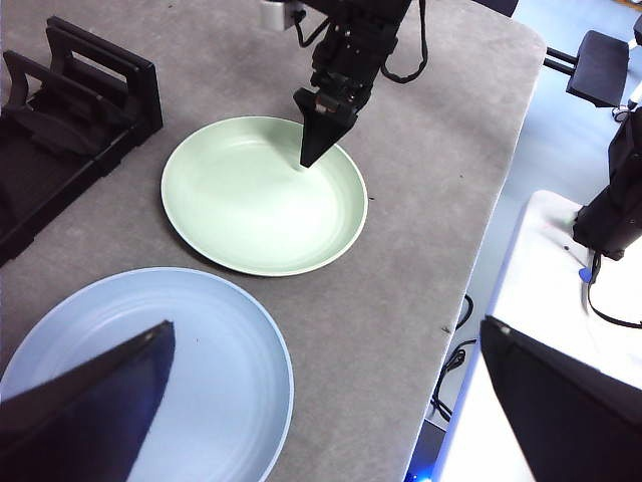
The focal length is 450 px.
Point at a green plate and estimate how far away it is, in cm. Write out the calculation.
Pixel: (252, 201)
Endpoints: (162, 196), (366, 196)
Size in pixels = 366 - 162 = 204 px
Real size ~ 20.0 cm
Distance from the camera = focal length * real size / size in pixels = 450 * 20.0 / 204 = 44.1 cm
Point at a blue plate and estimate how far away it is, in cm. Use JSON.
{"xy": [202, 373], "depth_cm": 9.6}
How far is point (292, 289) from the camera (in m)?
0.417
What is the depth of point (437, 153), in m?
0.555
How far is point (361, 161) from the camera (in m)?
0.526
